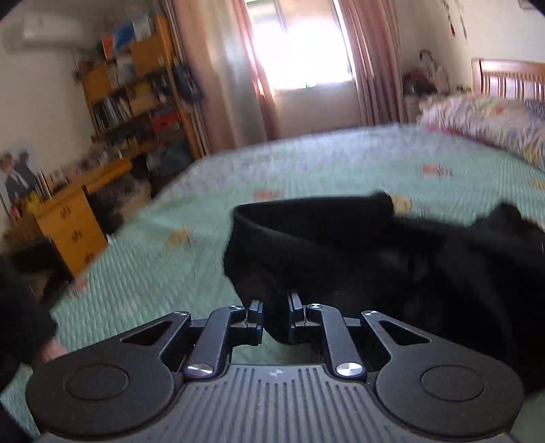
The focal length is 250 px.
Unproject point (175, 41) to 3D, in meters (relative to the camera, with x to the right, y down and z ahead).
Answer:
(-0.960, -1.852, 1.766)

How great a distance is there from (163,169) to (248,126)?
2.936 feet

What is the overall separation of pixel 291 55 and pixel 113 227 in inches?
87.38

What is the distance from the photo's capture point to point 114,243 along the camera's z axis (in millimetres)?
745

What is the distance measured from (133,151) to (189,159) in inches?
21.04

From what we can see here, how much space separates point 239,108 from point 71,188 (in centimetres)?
163.8

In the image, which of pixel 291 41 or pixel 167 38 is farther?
pixel 291 41

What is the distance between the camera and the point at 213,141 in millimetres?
2274

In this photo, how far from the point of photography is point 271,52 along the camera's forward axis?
2.026 m

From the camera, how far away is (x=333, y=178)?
832 millimetres

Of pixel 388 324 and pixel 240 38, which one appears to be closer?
pixel 388 324

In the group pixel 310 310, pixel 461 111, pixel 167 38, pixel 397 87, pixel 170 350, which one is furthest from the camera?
pixel 397 87

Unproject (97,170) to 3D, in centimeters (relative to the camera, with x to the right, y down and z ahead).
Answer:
(-123.7, -45.4, 141.3)

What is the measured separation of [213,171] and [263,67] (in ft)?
4.831

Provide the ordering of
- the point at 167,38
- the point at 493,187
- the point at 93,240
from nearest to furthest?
the point at 493,187 < the point at 93,240 < the point at 167,38

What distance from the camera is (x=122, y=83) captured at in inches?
68.12

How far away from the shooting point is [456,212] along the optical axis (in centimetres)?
48.9

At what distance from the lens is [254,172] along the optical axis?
1106mm

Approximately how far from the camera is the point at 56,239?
3.243ft

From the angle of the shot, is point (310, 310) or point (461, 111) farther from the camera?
point (461, 111)

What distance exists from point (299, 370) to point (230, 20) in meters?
2.708

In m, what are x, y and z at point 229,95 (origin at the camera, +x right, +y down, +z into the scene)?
(-0.442, -1.306, 2.106)

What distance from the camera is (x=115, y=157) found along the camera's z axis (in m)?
1.724
